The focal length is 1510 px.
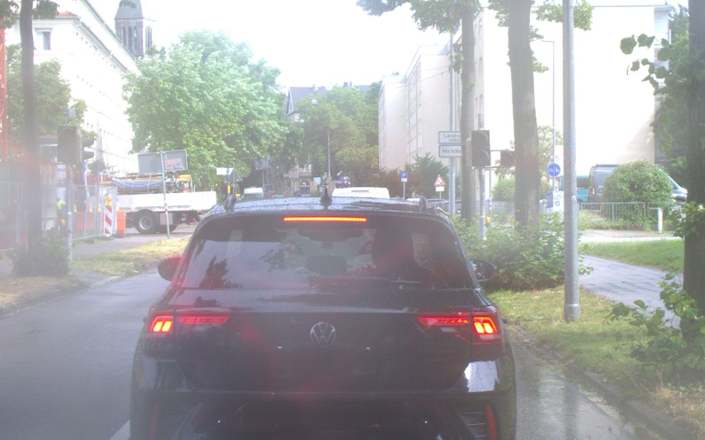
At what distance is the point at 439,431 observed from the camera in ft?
20.8

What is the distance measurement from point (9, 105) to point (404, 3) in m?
22.9

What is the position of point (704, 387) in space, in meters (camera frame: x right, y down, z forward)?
(2.57, 1.22, 10.96)

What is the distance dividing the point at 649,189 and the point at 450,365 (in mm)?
56705

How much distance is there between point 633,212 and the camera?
6174 centimetres

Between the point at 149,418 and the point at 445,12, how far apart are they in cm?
2855

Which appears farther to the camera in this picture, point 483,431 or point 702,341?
point 702,341

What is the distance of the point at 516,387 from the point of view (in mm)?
6439

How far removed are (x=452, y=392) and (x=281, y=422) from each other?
29.1 inches

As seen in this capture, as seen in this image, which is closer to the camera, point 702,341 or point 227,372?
point 227,372

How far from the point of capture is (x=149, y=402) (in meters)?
6.39

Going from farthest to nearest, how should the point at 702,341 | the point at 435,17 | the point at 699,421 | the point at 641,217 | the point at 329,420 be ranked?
the point at 641,217 → the point at 435,17 → the point at 702,341 → the point at 699,421 → the point at 329,420

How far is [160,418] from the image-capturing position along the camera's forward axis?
253 inches

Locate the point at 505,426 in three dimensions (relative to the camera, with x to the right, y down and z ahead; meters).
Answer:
(0.65, 0.87, 6.40)

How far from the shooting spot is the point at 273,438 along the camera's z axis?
20.5ft

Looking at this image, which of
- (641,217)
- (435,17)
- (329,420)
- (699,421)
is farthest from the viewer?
(641,217)

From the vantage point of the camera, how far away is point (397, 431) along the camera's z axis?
20.1 ft

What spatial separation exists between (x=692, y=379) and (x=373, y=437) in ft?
17.6

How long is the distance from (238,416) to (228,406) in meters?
0.10

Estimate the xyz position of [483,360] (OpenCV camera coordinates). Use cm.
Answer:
(56, 59, 638)

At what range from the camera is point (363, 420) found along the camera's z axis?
6278 mm

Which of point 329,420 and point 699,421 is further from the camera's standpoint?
point 699,421

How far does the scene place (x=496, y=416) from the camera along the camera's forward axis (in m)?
6.37
